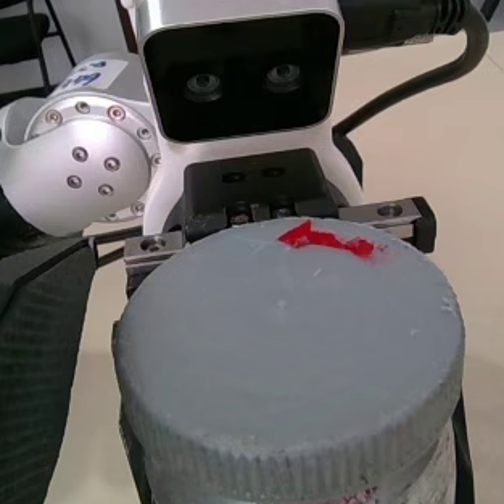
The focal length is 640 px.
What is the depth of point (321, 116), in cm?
15.9
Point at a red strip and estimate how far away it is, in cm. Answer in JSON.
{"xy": [300, 235], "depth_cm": 9.9}
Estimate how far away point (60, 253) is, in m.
0.086
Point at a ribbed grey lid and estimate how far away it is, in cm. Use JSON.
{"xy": [285, 372], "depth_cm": 7.9}
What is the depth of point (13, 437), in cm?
6.9
